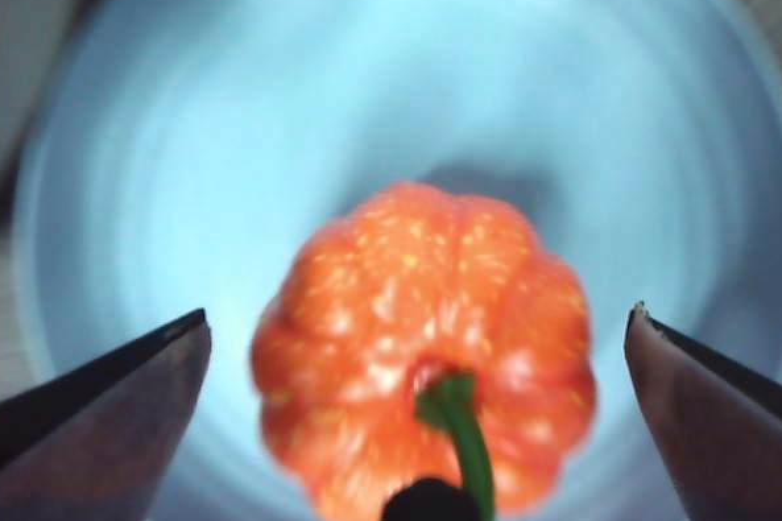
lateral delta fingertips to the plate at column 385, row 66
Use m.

Should be 0.010 m left.

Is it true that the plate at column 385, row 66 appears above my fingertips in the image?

Yes.

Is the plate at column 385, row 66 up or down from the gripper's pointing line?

You'd move up.

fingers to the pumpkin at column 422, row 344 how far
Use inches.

It measures 0.6 in.

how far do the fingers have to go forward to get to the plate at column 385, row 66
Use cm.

6.4 cm forward.

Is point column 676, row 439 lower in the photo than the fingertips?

Yes.

